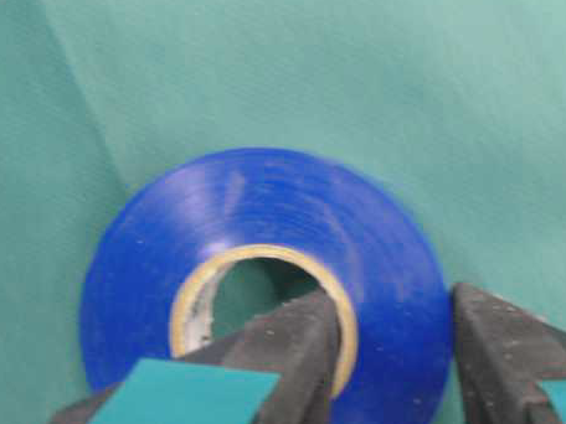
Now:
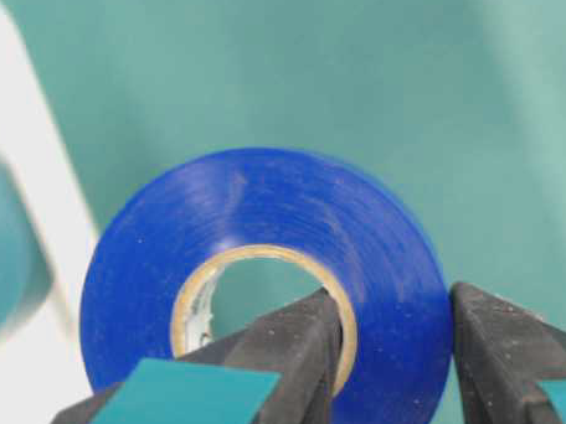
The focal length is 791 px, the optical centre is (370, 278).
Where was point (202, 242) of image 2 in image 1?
moved
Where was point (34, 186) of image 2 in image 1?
out of view
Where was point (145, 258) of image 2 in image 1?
moved
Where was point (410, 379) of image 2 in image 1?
moved
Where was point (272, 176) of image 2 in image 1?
moved
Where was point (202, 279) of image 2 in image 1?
moved
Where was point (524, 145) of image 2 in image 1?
hidden
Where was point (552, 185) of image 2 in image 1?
hidden
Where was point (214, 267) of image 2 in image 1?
moved
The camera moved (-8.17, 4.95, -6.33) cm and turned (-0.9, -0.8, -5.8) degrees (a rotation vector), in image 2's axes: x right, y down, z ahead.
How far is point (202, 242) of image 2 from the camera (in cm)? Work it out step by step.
In image 1: it moved, so can't triangulate
Depth ≈ 15.5 cm
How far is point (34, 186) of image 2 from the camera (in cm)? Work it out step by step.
In image 1: out of view, so can't triangulate
Depth ≈ 23.4 cm
